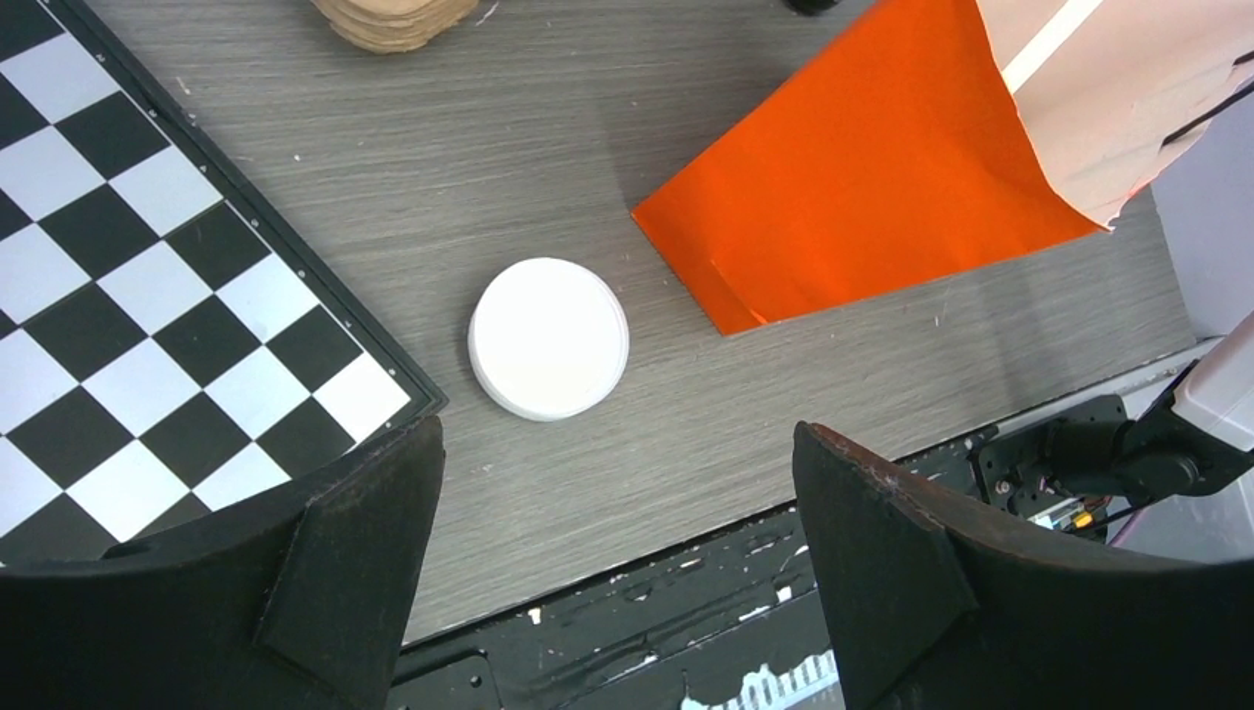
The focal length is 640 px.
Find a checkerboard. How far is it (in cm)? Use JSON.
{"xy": [201, 373], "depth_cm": 32.0}
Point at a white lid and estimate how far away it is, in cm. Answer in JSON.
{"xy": [550, 321], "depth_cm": 36.9}
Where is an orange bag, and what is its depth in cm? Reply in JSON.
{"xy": [868, 191], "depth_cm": 28.2}
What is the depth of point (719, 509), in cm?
44.1
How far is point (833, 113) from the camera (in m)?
0.27
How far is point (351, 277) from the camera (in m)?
0.37
